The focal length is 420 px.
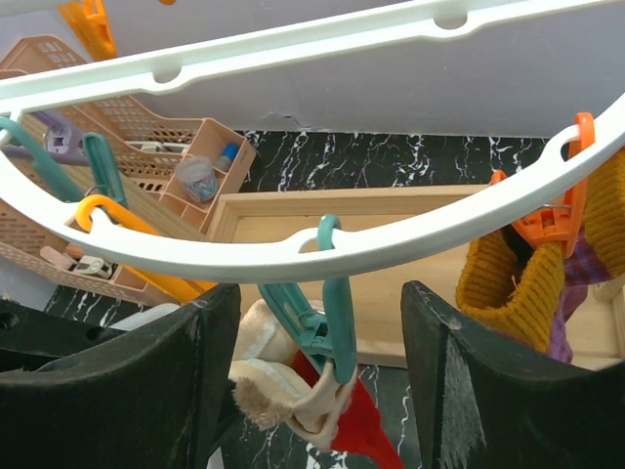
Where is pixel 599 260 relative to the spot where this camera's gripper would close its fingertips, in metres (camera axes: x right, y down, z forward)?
(0.115, -0.009, 0.016)

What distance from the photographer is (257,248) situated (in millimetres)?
130

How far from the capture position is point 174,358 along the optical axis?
0.296ft

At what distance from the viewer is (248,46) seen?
160mm

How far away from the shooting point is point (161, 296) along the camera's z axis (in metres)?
0.638

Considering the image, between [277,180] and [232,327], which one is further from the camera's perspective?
[277,180]

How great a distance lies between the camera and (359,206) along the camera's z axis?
0.628 meters

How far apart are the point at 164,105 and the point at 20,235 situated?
14.08 inches

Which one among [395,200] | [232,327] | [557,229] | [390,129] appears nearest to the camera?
[232,327]

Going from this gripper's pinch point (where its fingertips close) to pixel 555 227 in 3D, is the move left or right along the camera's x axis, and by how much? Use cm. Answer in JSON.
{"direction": "right", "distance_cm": 9.6}

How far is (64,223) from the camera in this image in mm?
139

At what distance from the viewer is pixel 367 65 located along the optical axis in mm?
627

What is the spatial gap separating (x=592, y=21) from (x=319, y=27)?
1.551 ft

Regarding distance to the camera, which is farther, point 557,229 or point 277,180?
point 277,180

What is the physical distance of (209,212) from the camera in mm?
695

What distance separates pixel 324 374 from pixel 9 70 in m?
0.786

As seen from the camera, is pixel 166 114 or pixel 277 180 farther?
pixel 166 114

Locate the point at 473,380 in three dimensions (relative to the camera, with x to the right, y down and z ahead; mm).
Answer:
(27, 25, 70)

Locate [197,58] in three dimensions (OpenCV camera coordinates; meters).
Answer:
(-0.043, -0.066, 0.162)

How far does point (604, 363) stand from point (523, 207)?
429mm

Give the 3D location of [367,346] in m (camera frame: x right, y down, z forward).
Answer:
(0.065, 0.131, 0.491)

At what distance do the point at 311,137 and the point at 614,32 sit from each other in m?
0.475

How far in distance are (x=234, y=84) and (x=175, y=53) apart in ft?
2.098

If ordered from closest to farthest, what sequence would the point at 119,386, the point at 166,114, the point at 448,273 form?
the point at 119,386 → the point at 448,273 → the point at 166,114

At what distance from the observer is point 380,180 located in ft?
2.223

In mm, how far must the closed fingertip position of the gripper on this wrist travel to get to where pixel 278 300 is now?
16

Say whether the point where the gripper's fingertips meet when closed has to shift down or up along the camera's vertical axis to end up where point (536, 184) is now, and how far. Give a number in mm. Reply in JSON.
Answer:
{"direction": "up", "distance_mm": 33}
